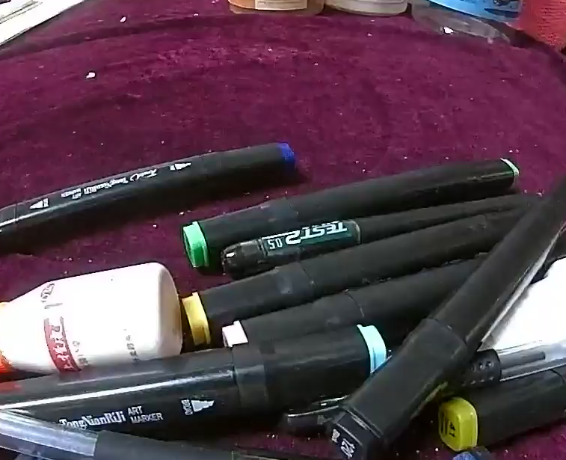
Pixel (191, 412) appears at a camera distance of 100 millimetres.
Between pixel (362, 109) and pixel (203, 341), the greater distance from the camera belongs to pixel (362, 109).
From the lens, pixel (139, 430) is about 98 millimetres away.
Pixel (439, 301) appears at a camera distance of 129 millimetres.
Pixel (48, 244) lies at roughly 158 millimetres from the camera.
Pixel (168, 56) is at a depth of 287 millimetres.
Pixel (168, 56) lies at a distance from pixel (203, 341) of about 229 millimetres.
The estimated distance from pixel (139, 430) to pixel (362, 109) is 195 millimetres.
